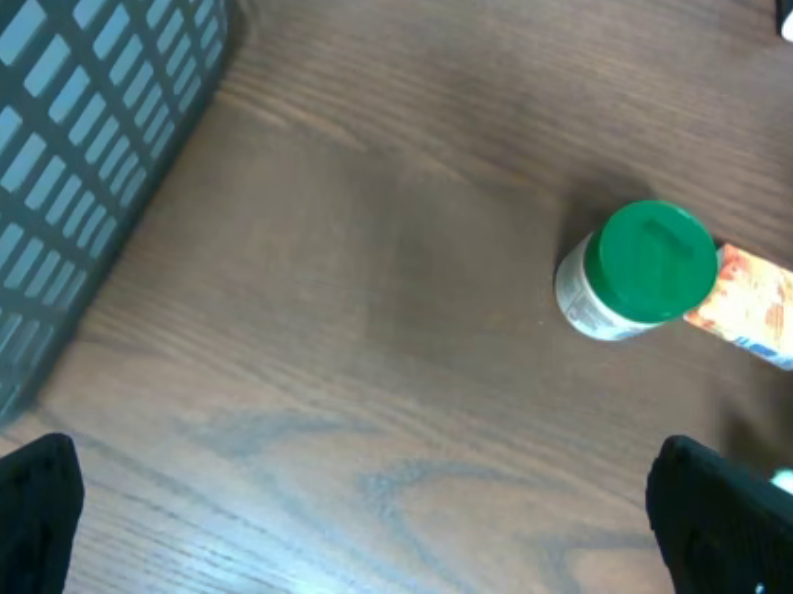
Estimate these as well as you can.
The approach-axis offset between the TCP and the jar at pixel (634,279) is 8.7 in.
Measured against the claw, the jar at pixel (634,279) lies right.
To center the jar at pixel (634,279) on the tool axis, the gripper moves 5.8 in to the right and 3.4 in down.
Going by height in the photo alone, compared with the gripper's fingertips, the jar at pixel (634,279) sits higher.
